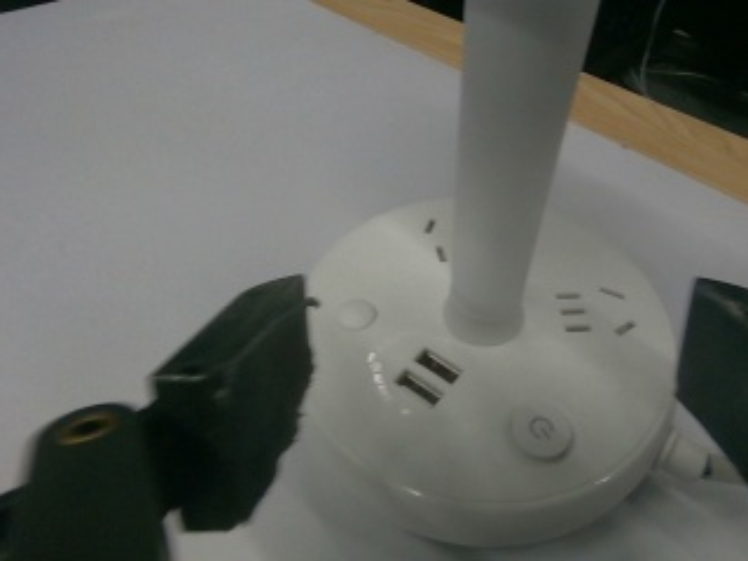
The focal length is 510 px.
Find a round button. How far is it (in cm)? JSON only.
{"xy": [541, 431], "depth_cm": 12.8}
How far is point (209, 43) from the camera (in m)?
0.34
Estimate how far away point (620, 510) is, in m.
0.14
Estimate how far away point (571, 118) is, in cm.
33.3
